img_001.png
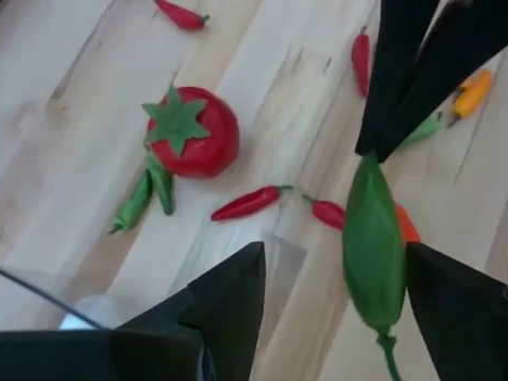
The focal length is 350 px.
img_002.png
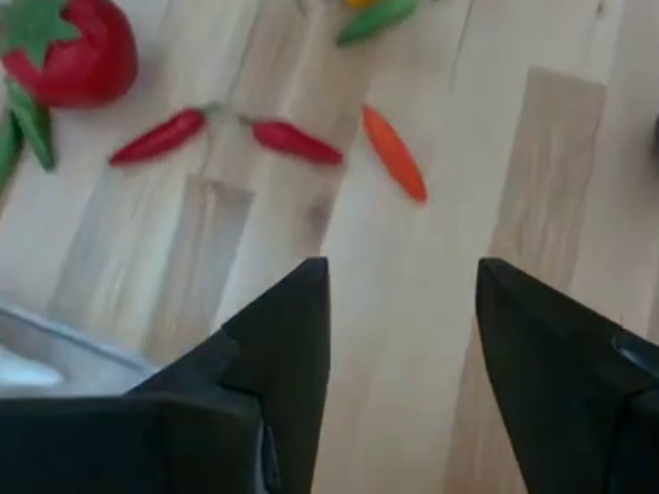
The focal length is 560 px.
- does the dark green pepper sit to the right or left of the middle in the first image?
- Right
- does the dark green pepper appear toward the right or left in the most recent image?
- Left
